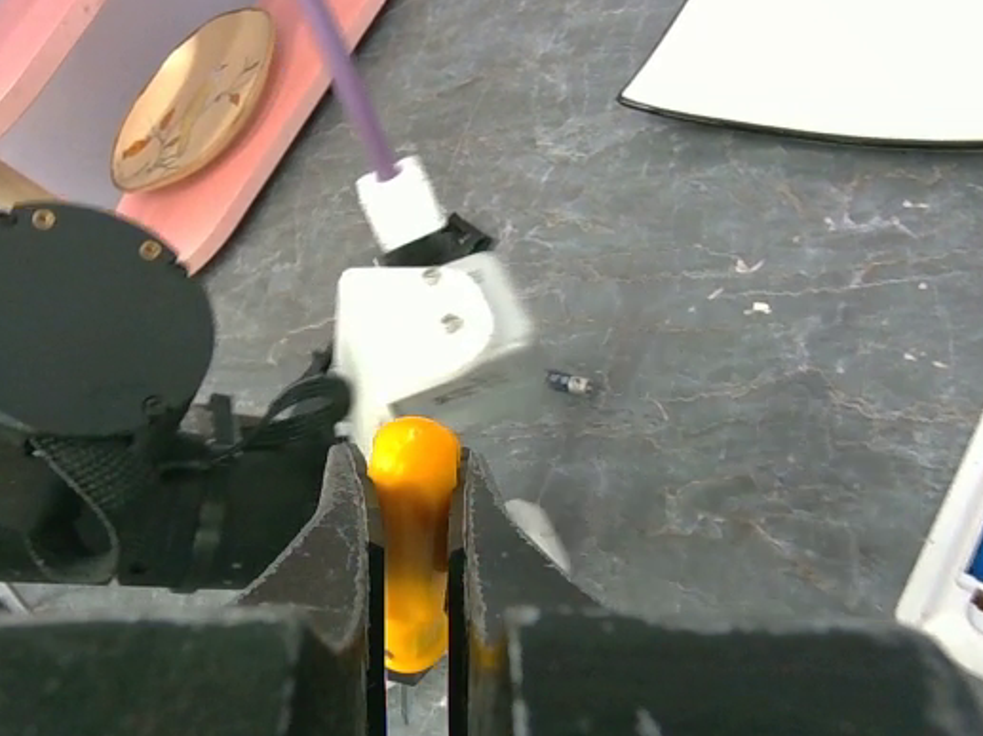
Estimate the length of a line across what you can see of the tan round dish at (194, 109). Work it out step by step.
Actual span ≈ 19.2 cm
Edge pixels: (132, 190), (265, 12)
Apparent span = √((265 − 132)² + (190 − 12)²) = 222 px
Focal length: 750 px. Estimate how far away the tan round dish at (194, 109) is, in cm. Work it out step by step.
Depth = focal length × actual span / apparent span = 750 × 19.2 / 222 = 64.9 cm
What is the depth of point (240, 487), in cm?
22.0
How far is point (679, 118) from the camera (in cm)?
41.3
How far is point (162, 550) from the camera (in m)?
0.21
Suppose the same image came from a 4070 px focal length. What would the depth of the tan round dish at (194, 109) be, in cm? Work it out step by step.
Depth = focal length × actual span / apparent span = 4070 × 19.2 / 222 = 352.0 cm
